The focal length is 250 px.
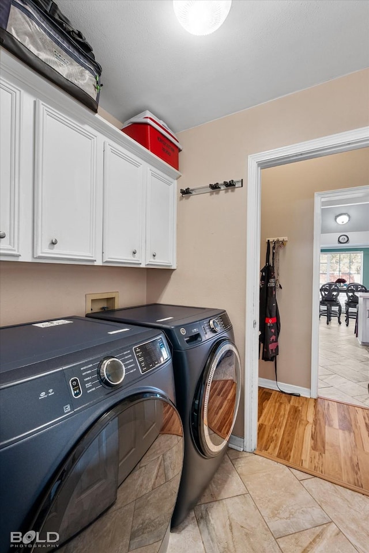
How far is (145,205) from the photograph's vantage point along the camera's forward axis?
5.91ft

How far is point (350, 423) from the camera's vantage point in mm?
2172

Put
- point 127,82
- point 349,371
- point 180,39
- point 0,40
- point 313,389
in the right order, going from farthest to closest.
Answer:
point 349,371
point 313,389
point 127,82
point 180,39
point 0,40

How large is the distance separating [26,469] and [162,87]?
203 centimetres

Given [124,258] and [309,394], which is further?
[309,394]

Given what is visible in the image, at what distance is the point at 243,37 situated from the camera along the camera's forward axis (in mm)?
1316

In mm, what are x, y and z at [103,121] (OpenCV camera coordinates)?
(-444, -852, 1363)

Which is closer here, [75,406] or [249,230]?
[75,406]

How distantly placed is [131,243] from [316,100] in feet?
5.09

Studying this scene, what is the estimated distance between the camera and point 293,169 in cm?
275

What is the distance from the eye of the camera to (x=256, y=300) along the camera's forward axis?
1.83 metres

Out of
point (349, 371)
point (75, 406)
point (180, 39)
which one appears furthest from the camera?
point (349, 371)

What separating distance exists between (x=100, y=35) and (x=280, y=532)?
272 cm

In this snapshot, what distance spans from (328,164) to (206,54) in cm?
188

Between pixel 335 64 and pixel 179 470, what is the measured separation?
2.31 m

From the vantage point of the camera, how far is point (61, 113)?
47.9 inches

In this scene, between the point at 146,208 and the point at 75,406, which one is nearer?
the point at 75,406

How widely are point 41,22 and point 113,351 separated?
1.39 metres

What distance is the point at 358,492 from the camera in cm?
147

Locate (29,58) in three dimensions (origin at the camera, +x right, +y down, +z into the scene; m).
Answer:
(-0.63, -0.89, 1.01)

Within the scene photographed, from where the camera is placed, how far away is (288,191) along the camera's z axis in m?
2.78

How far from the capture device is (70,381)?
2.30ft

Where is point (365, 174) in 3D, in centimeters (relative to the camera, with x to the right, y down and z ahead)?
(187, -106, 257)
